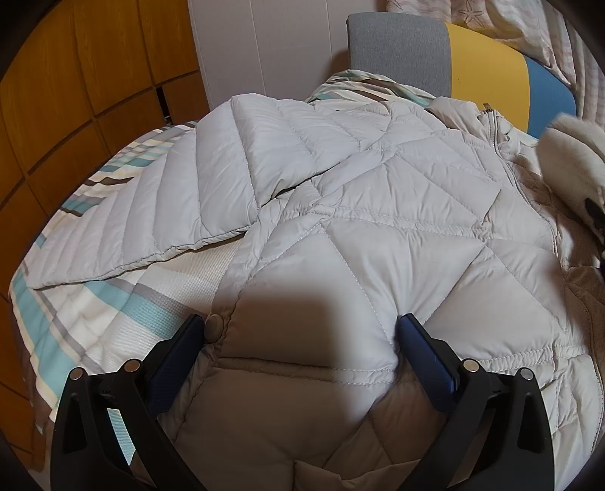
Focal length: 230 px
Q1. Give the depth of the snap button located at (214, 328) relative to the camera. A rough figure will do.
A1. Approximately 11cm.

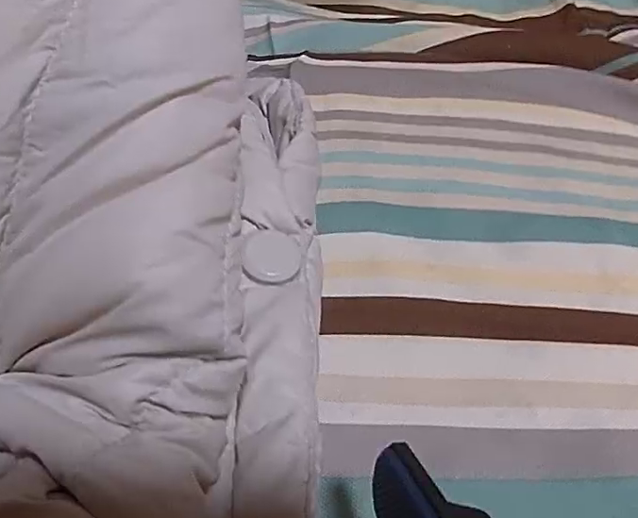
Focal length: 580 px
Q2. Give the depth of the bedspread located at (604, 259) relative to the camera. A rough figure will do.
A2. Approximately 21cm.

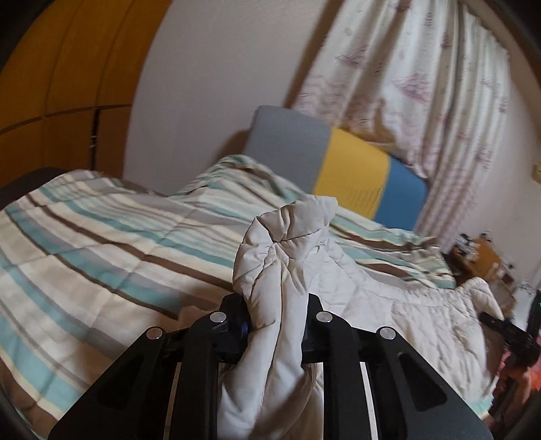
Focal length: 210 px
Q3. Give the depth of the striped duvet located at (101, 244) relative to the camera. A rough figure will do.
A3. Approximately 28cm.

